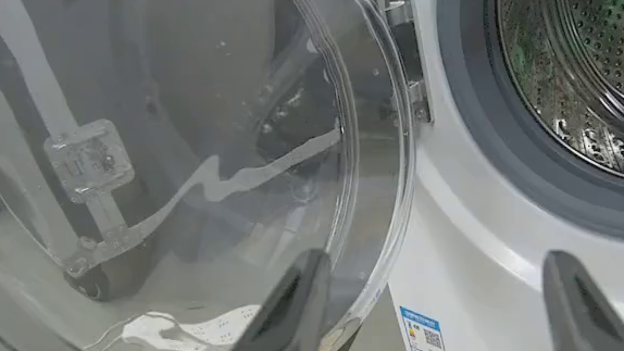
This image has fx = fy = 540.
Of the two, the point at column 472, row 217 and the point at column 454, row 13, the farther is the point at column 472, row 217.
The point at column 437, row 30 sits 486 mm from the camera.
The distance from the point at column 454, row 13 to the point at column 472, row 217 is 202 mm.
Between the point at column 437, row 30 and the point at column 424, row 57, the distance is 29 mm.
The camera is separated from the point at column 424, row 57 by 507 mm.
